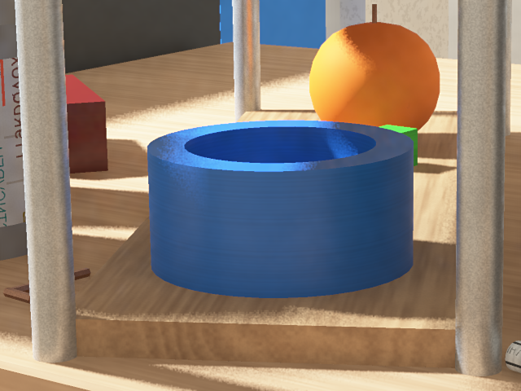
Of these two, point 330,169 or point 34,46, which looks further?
point 330,169

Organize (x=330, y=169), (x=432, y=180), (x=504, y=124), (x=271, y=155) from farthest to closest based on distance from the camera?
1. (x=432, y=180)
2. (x=271, y=155)
3. (x=330, y=169)
4. (x=504, y=124)

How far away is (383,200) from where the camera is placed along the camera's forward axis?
0.62 meters

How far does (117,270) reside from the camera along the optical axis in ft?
2.16

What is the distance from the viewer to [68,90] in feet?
3.11

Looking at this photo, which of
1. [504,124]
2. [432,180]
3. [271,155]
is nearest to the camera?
[504,124]

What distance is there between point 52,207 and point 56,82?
44 mm

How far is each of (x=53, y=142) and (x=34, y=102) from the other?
0.01 m

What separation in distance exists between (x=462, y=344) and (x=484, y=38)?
0.347 feet

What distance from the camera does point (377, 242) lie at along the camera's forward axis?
2.052ft

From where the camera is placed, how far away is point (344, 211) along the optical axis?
0.61 m

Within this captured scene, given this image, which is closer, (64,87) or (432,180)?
(64,87)

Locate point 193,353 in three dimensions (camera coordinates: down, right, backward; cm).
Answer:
(5.6, -2.4, -59.1)

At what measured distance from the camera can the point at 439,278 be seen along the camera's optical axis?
2.094 ft

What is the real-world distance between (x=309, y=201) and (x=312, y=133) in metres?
0.09

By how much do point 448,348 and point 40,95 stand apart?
0.544 ft

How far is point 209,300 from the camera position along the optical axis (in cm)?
61.5

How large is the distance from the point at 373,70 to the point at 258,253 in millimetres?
273

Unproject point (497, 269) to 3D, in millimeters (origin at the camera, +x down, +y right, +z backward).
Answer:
(25, 80, -562)

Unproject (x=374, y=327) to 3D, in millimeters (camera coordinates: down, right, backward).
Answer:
(46, 40, -578)

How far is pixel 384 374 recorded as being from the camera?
1.877 feet

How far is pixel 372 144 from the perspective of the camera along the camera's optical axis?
26.17 inches

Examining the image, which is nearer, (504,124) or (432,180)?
(504,124)
